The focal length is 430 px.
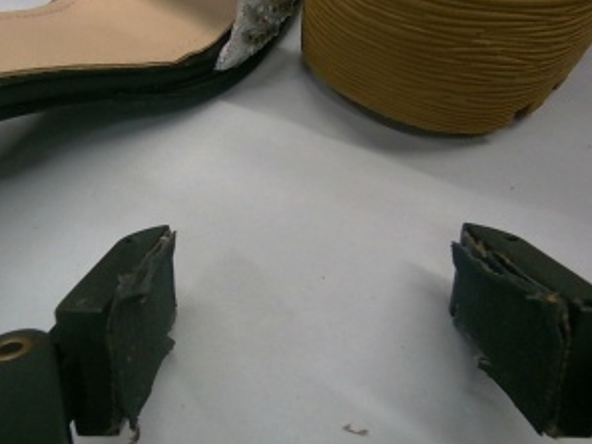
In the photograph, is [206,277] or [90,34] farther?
[90,34]

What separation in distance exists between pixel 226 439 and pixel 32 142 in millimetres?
111

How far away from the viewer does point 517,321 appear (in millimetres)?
72

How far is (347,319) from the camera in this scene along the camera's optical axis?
10.5 cm

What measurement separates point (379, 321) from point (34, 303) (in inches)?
3.39

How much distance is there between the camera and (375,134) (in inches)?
5.54

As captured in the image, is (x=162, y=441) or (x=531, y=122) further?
(x=531, y=122)

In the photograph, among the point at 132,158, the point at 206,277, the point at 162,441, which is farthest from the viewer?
the point at 132,158

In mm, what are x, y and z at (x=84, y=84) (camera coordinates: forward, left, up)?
(119, 59, 39)

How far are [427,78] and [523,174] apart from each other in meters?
0.043

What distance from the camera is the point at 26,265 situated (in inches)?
4.40

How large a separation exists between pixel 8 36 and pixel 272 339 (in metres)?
0.113

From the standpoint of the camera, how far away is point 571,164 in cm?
13.5

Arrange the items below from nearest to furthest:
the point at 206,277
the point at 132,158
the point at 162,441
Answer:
the point at 162,441 < the point at 206,277 < the point at 132,158

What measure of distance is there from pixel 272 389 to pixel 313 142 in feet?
0.250

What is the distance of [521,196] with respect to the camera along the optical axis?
127 millimetres

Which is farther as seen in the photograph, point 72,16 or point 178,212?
point 72,16

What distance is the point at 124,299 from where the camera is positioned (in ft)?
0.208

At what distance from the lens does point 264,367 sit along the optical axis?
0.099 m

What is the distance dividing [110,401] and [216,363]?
0.129ft

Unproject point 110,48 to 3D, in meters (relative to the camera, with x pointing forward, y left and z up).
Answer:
(0.130, 0.057, 0.053)

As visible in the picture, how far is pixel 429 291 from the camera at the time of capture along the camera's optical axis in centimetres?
11.0

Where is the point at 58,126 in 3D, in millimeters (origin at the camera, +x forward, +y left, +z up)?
(141, 79, 32)
